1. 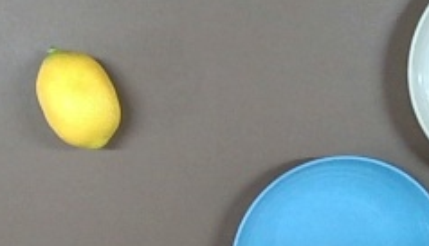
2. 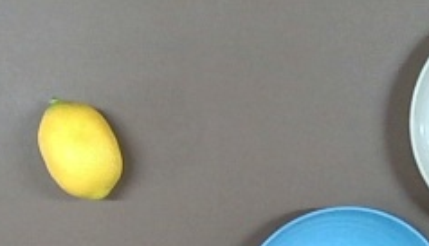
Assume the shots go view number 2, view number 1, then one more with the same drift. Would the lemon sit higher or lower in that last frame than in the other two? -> Higher.
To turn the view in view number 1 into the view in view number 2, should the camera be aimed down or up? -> Up.
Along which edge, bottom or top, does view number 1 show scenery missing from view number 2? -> Bottom.
